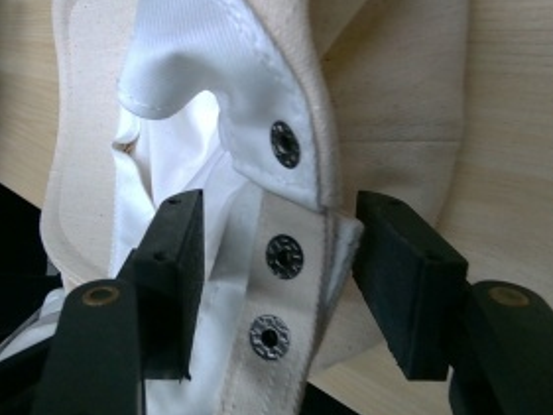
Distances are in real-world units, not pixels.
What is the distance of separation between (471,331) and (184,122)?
6.38 inches

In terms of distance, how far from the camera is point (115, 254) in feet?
0.717

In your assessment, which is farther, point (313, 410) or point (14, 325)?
point (14, 325)

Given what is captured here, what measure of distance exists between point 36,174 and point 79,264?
0.550 feet

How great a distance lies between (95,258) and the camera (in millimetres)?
223

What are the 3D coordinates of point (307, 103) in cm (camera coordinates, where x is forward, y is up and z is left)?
(6.8, 1.7, -0.5)

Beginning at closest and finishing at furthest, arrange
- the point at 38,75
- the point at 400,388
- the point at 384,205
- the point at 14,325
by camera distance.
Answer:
the point at 384,205 → the point at 400,388 → the point at 38,75 → the point at 14,325

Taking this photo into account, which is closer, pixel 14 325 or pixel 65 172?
pixel 65 172

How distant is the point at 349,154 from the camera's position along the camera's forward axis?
100 millimetres

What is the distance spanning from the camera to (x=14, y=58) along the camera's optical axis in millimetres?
343

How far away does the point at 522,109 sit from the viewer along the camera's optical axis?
0.131 metres

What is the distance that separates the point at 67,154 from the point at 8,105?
16.7 cm

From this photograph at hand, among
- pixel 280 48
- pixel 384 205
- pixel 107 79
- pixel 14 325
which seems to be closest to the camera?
pixel 280 48

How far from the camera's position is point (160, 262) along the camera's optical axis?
0.234 feet

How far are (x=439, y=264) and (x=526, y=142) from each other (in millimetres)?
82

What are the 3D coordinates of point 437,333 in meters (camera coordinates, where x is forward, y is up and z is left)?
(0.076, -0.021, -0.027)

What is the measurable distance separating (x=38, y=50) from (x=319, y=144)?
33.0 cm

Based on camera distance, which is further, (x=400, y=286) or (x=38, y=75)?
(x=38, y=75)

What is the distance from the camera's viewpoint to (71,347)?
56 mm

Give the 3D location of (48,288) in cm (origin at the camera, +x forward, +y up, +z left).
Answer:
(56.7, -11.1, 31.4)

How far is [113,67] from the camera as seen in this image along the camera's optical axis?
9.41 inches

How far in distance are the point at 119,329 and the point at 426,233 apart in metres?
0.056

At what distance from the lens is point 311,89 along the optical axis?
0.223 ft
